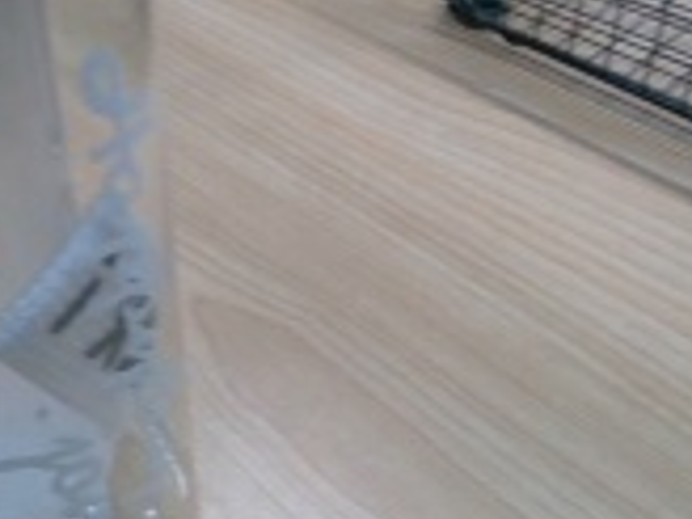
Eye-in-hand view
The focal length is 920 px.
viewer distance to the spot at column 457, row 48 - 31.8cm
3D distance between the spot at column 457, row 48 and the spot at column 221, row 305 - 14.2cm
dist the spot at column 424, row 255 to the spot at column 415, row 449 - 6.0cm
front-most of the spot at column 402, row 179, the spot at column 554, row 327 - The spot at column 554, row 327
